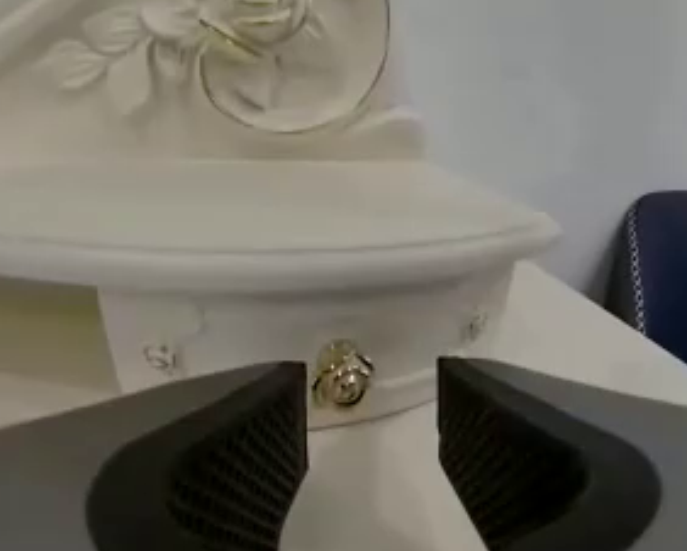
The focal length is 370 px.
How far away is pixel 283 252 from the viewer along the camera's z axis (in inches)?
4.18

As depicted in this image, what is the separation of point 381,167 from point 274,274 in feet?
0.48

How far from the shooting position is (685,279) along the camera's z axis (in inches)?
13.93

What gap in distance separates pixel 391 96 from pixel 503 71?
0.12 m

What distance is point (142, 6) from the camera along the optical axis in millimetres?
160

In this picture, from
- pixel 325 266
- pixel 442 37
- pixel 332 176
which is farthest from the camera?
pixel 442 37

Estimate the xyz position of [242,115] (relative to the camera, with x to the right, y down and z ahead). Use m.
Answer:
(-0.062, -0.092, 0.200)

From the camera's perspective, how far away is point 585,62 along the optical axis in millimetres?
267

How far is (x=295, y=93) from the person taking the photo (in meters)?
0.20

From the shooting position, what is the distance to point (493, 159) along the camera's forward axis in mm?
293

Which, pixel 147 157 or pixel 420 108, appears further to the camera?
pixel 420 108

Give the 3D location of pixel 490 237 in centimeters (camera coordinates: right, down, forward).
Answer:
(5.2, -1.2, 12.4)

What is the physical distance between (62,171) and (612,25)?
0.48 m

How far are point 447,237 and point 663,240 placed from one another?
41.3 cm

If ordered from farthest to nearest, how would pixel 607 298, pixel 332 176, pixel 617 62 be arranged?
pixel 607 298
pixel 617 62
pixel 332 176

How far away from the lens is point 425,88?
25.1 centimetres

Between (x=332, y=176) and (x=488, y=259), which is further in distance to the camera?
(x=332, y=176)

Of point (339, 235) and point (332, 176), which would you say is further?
point (332, 176)

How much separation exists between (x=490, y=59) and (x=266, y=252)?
263 millimetres

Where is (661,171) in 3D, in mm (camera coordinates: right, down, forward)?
(395, -106, 351)

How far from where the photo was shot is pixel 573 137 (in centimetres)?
30.2

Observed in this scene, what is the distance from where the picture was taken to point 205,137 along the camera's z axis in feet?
0.67

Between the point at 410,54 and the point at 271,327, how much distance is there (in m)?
0.23
